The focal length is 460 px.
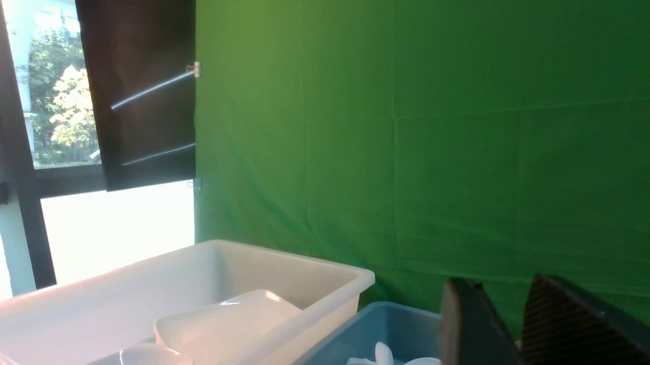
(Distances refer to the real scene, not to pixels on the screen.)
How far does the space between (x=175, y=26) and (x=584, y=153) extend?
0.849m

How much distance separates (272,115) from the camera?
0.903 m

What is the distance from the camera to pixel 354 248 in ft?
2.744

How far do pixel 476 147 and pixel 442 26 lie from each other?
0.628 feet

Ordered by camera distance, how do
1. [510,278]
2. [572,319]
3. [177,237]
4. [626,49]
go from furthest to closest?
[177,237] > [510,278] > [626,49] > [572,319]

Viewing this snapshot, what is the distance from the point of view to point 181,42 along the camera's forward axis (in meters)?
1.014

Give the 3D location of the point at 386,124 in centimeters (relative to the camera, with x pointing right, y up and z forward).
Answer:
(8.7, 11.1, 77.2)

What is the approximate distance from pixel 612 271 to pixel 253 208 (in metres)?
0.641

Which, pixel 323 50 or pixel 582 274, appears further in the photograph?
pixel 323 50

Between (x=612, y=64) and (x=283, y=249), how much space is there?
2.083 ft

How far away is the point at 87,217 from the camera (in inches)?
51.43

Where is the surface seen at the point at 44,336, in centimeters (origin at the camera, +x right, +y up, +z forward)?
(-43.0, -21.6, 68.5)

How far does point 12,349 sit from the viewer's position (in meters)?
0.648

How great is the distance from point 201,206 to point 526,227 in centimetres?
68.8

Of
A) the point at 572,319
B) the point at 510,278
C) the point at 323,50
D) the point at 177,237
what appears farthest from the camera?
the point at 177,237

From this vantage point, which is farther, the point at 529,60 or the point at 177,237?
the point at 177,237

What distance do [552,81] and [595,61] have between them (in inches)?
2.20

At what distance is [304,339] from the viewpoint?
0.639 m

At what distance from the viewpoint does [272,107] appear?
2.954 ft

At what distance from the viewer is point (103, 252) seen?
1.313m

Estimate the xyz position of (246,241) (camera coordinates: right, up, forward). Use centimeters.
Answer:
(-18.7, -10.8, 98.0)

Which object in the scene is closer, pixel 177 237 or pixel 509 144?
pixel 509 144

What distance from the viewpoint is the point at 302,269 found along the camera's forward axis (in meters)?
0.858
